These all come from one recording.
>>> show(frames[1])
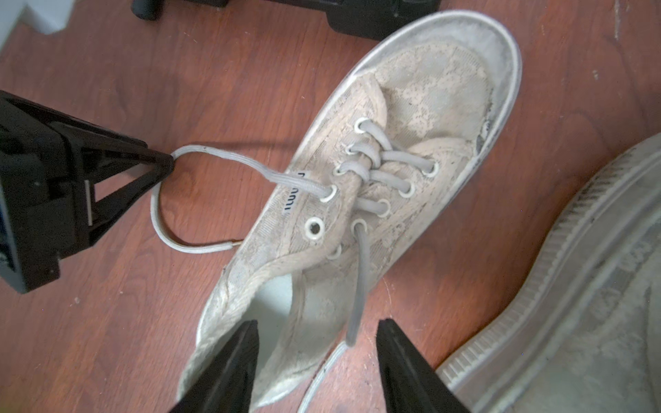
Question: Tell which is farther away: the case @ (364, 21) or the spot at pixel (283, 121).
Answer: spot at pixel (283, 121)

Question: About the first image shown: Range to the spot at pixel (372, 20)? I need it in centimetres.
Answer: 14.8

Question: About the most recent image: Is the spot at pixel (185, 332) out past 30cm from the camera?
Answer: no

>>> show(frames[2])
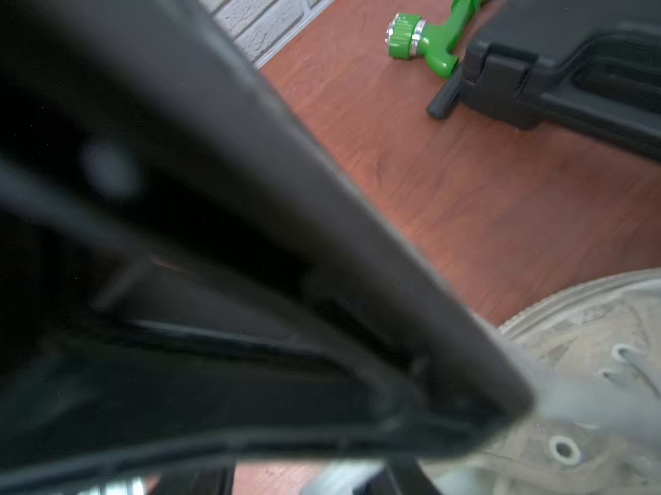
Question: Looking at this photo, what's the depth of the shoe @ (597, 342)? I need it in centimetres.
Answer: 15.4

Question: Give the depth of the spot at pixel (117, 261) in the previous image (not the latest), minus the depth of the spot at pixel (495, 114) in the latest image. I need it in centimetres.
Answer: -6.0

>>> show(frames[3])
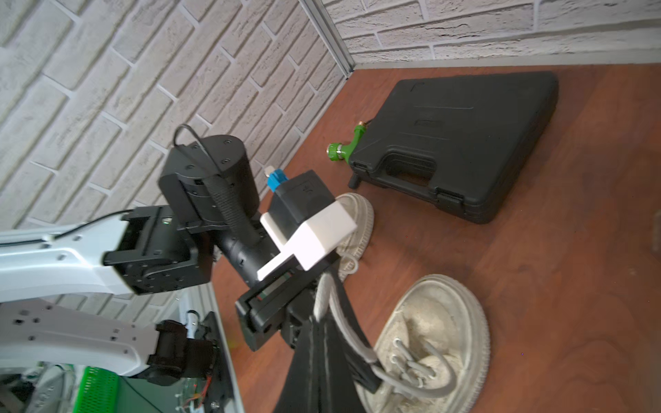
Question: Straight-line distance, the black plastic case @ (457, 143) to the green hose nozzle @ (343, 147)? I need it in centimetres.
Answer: 24.6

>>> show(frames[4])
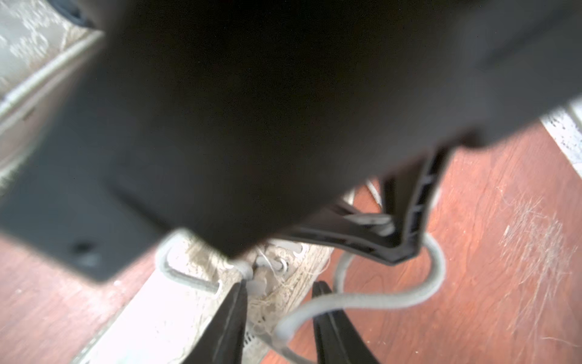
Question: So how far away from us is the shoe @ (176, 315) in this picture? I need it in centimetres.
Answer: 11.2

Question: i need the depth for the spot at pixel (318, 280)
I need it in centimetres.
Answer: 15.8

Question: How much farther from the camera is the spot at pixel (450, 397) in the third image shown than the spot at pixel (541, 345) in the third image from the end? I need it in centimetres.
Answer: 5.9

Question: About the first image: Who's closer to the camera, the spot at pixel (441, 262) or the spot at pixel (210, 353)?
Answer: spot at pixel (210, 353)

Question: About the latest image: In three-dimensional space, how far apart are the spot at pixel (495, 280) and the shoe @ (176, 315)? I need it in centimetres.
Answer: 33.8

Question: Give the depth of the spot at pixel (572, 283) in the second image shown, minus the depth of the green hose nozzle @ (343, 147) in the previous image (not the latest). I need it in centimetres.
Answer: -30.3

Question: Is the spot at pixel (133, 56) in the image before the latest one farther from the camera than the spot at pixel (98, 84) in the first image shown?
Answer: yes

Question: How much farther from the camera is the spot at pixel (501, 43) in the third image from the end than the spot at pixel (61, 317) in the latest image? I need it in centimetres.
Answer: 9.5

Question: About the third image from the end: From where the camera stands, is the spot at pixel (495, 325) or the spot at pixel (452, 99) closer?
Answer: spot at pixel (495, 325)

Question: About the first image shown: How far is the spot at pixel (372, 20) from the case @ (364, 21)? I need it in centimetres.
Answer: 0.5

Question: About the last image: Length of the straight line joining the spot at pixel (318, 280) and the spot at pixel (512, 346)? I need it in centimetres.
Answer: 26.9

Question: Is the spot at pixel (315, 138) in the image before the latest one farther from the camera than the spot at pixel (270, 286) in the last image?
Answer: yes

